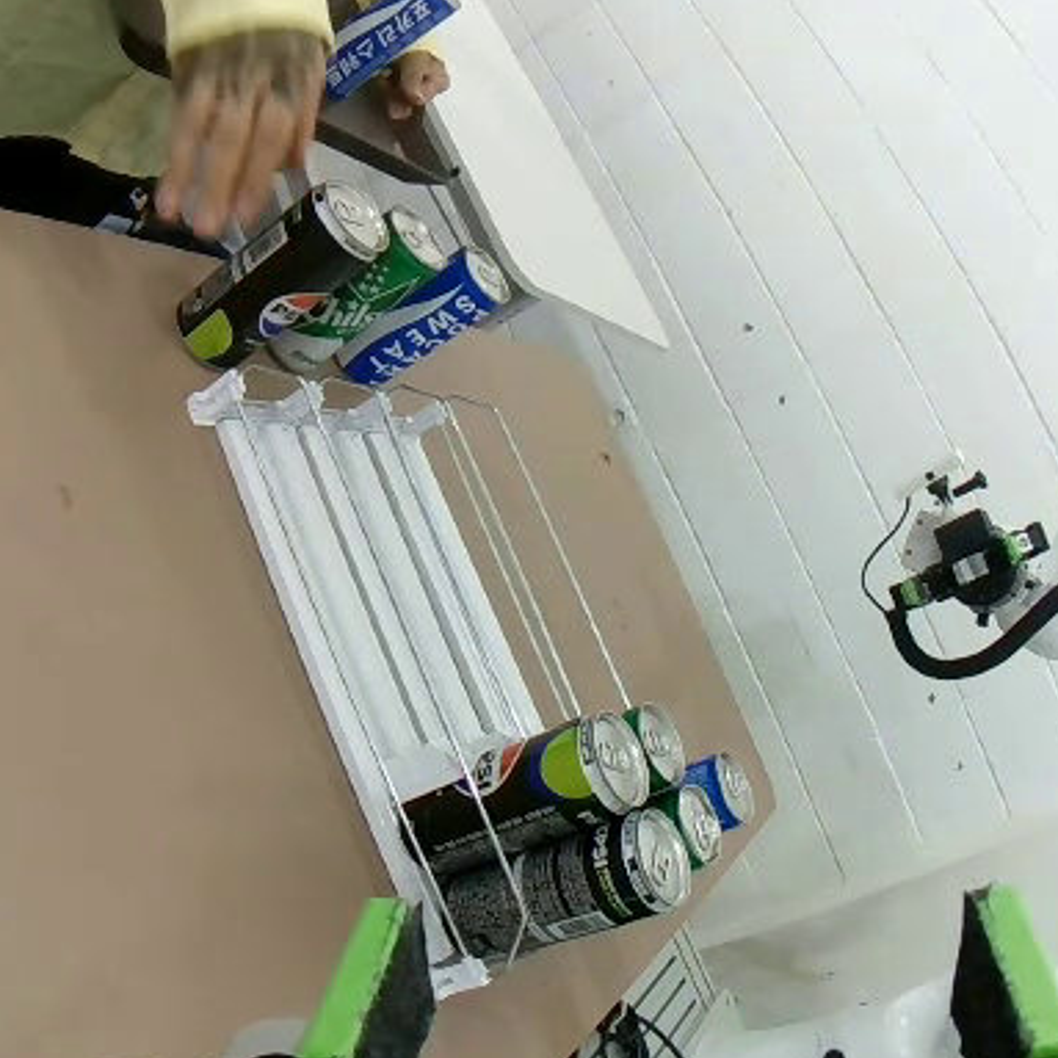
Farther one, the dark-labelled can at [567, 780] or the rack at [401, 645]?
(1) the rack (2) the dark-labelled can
(1)
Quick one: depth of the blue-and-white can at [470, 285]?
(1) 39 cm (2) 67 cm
(2)
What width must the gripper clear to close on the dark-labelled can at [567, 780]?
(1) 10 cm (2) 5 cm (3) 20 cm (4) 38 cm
(2)
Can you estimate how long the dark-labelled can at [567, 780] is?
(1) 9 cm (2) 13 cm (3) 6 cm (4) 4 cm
(2)
